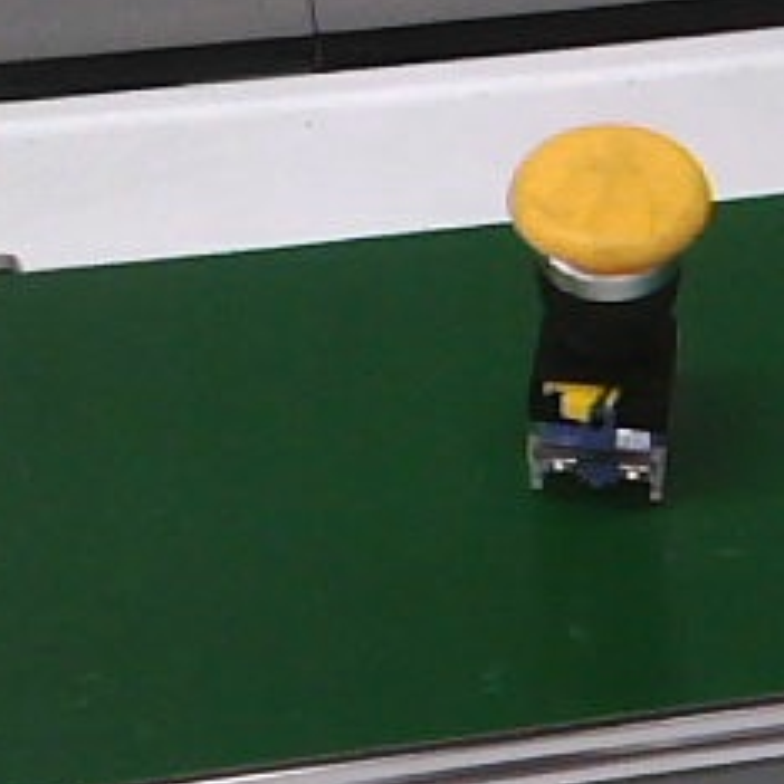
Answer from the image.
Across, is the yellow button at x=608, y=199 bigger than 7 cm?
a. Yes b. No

b

